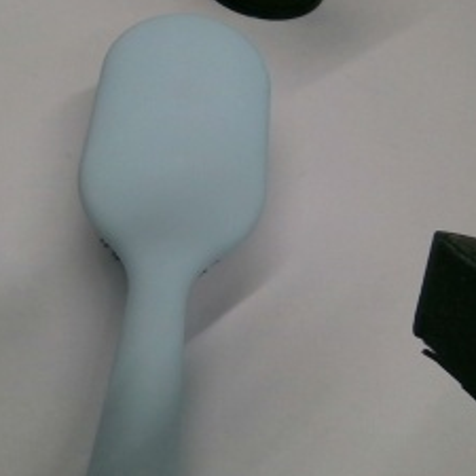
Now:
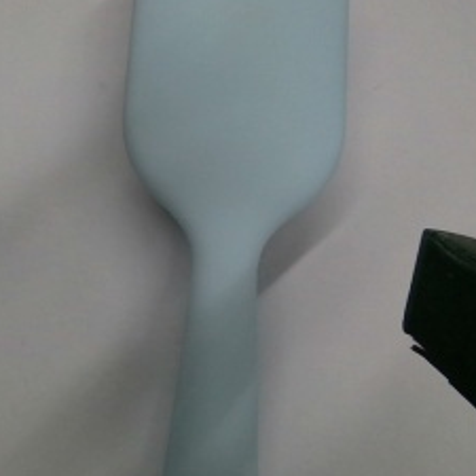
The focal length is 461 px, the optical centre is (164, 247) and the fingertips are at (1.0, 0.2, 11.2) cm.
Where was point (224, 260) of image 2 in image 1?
[156, 287]
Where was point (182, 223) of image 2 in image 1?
[122, 256]
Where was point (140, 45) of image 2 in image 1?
[100, 112]
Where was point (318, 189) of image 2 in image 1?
[246, 232]
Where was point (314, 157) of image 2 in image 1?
[239, 207]
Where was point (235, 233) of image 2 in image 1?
[168, 265]
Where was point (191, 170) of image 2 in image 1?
[133, 210]
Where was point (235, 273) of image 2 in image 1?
[167, 299]
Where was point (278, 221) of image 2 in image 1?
[209, 256]
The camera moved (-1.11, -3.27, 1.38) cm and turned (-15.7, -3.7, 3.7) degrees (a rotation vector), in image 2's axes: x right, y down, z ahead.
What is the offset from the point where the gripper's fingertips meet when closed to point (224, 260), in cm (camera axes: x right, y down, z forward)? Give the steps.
Match in image 1: (156, 287)
Lens distortion: small
With the camera's turn undone = (156, 287) rotated by (15.7, 3.7, -3.7) degrees = (185, 159)
Shift in y = 159 - 260 = -101 px
Pixels from centre = 159 - 247 = -88 px
Depth = (focal length * move down - pixels from centre * move ahead) / shift = (461 * (-3.27) - (-88) * 1.38) / (-101) = (-1507.47 - (-121.44)) / (-101) = -1386.03 / (-101) = 13.7 cm
Right of the camera = (x - centre x) * depth / focal length = (224 - 164) * 13.7 / 461 = 1.8 cm
Down from the camera = (y - centre y) * depth / focal length = (260 - 247) * 13.7 / 461 = 0.4 cm
Offset = (right, down, depth) - fingertips = (1.8, 0.4, 13.7) - (1.0, 0.2, 11.2) = (0.8, 0.2, 2.5) cm
Between the fingers? no
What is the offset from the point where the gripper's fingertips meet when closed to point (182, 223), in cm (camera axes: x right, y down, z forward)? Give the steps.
Match in image 1: (122, 256)
Lens distortion: small
With the camera's turn undone = (122, 256) rotated by (15.7, 3.7, -3.7) degrees = (148, 129)
Shift in y = 129 - 223 = -94 px
Pixels from centre = 129 - 247 = -118 px
Depth = (focal length * move down - pixels from centre * move ahead) / shift = (461 * (-3.27) - (-118) * 1.38) / (-94) = (-1507.47 - (-162.84)) / (-94) = -1344.63 / (-94) = 14.3 cm
Right of the camera = (x - centre x) * depth / focal length = (182 - 164) * 14.3 / 461 = 0.6 cm
Down from the camera = (y - centre y) * depth / focal length = (223 - 247) * 14.3 / 461 = -0.7 cm
Offset = (right, down, depth) - fingertips = (0.6, -0.7, 14.3) - (1.0, 0.2, 11.2) = (-0.4, -0.9, 3.1) cm
Between the fingers? no
